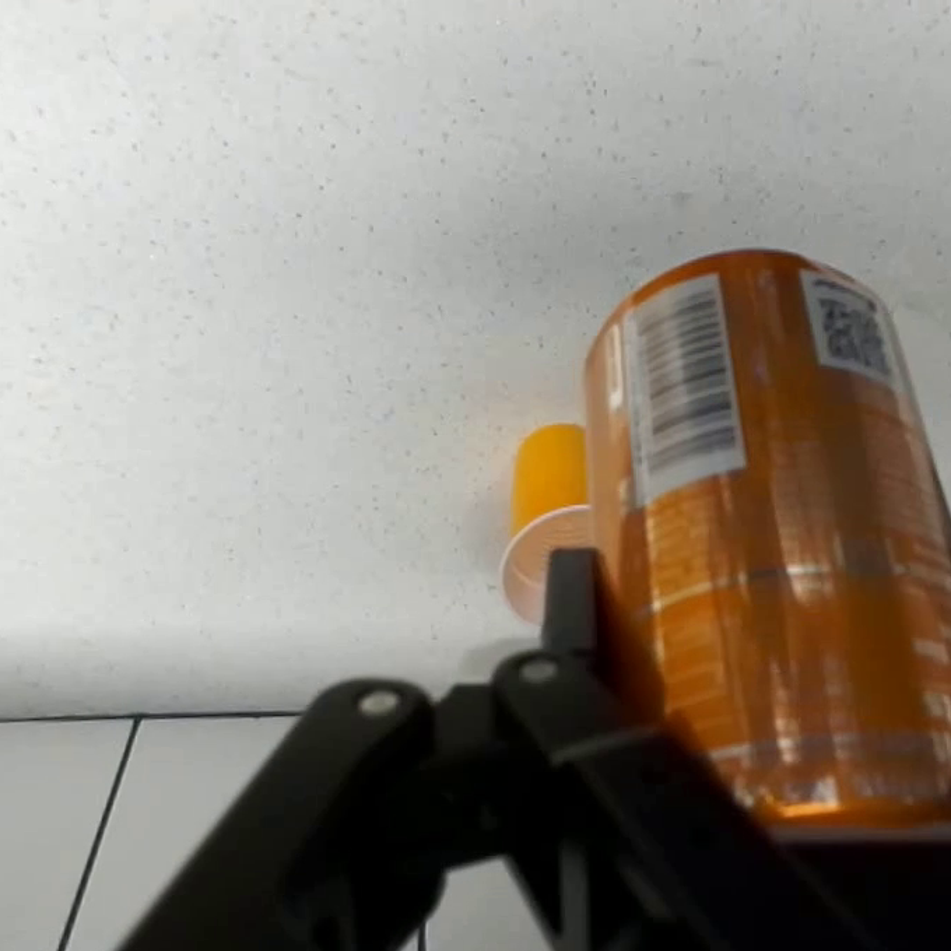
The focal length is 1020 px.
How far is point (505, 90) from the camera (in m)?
0.529
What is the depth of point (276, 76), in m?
0.513
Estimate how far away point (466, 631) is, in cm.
72.4
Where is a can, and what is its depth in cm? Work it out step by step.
Position in the image: (764, 448)
Opposite edges: (608, 608), (948, 513)
Size in pixels = sqrt((948 - 608)^2 + (608 - 513)^2) = 353 px
Actual size ≈ 5.0 cm
Distance = focal length * actual size / size in pixels = 1020 * 5.0 / 353 = 14.4 cm
